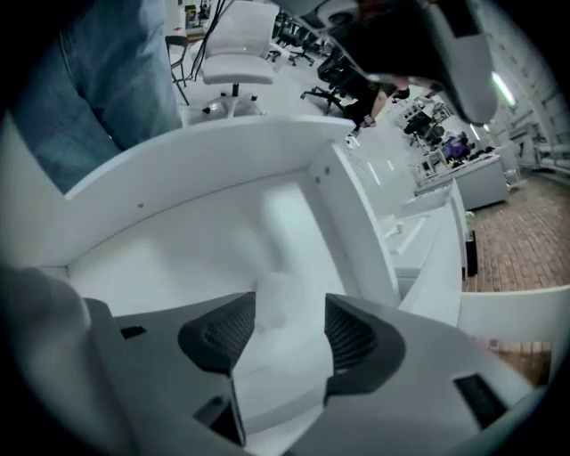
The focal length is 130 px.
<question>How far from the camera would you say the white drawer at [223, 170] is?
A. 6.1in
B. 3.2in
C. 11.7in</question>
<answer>A</answer>
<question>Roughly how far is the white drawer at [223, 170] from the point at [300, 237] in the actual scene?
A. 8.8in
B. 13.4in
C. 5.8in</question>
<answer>C</answer>
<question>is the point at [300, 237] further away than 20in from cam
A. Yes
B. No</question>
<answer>B</answer>
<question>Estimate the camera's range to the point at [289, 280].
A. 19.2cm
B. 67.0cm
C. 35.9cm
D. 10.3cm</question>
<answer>A</answer>
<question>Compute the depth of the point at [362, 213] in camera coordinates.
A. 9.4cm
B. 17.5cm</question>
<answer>B</answer>
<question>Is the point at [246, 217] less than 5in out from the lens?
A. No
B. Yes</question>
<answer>A</answer>
